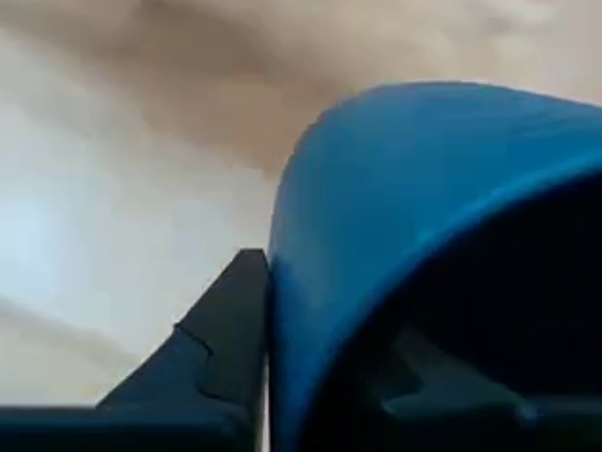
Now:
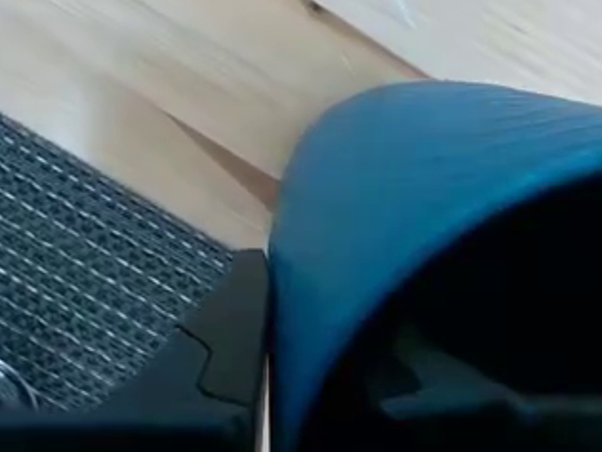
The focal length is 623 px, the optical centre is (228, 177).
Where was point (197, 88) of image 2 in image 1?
out of view
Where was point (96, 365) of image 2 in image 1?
out of view
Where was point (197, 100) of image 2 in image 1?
out of view
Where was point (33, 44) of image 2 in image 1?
out of view
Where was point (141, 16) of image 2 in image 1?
out of view
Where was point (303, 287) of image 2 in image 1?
on the gripper
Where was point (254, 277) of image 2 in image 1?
on the gripper
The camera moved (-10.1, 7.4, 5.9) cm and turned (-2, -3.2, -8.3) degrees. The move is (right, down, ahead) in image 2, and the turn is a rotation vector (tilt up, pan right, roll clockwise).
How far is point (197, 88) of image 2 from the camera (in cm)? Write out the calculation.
Same point in image 1: out of view, so can't triangulate
Depth by eye ~ 17.5 cm
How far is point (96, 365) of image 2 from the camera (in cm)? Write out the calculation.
Same point in image 1: out of view, so can't triangulate
Depth by eye ~ 19.1 cm
